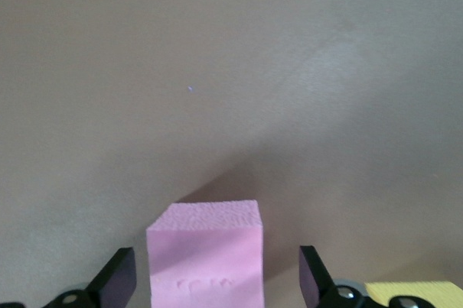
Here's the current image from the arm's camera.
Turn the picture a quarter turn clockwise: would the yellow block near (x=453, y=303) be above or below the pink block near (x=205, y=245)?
below
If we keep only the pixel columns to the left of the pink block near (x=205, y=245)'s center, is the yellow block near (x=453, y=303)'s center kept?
no
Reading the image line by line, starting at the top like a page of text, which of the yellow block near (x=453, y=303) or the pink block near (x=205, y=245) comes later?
the yellow block
